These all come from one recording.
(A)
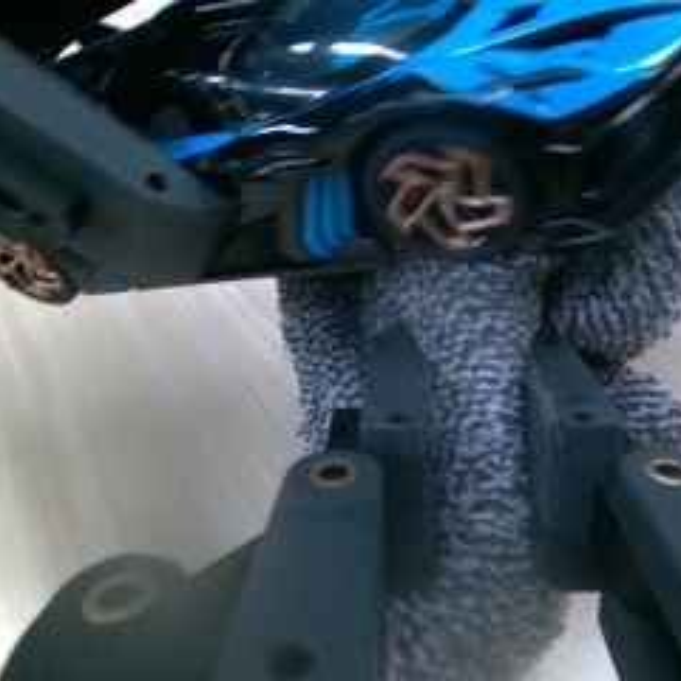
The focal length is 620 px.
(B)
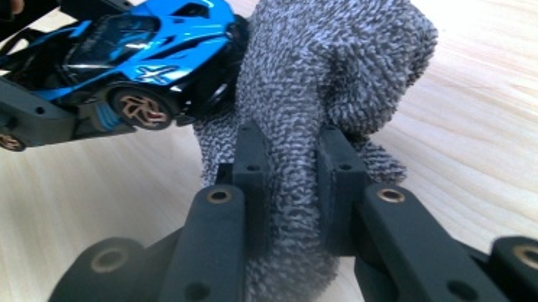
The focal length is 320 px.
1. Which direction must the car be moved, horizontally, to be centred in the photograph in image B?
right
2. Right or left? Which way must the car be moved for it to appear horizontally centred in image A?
left
